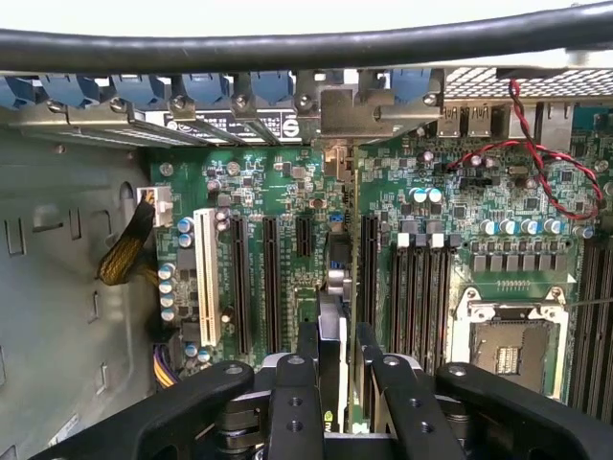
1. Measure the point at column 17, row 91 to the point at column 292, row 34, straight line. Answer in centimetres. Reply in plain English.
Around 9.1 cm.
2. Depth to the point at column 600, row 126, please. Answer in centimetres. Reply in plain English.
About 22.7 cm.
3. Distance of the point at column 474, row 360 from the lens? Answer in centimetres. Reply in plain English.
Around 25.0 cm.
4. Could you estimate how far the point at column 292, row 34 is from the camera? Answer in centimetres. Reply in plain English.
Maybe 7.7 cm.
